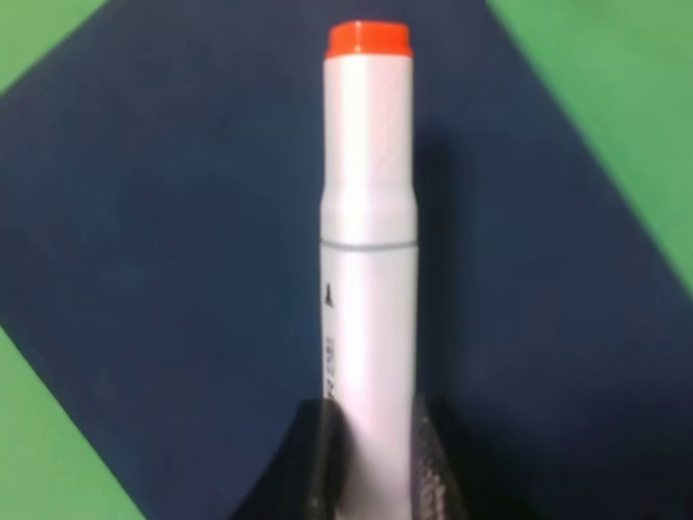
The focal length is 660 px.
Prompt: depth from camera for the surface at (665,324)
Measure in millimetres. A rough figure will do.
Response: 173 millimetres

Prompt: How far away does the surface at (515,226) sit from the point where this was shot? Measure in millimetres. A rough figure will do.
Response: 176 millimetres

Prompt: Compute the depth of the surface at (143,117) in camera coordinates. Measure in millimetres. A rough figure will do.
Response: 182 millimetres

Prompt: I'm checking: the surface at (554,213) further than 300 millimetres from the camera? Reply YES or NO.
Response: NO

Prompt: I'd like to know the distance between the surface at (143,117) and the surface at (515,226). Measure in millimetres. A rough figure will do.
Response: 105 millimetres

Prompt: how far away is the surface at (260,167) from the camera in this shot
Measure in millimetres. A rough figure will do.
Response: 180 millimetres

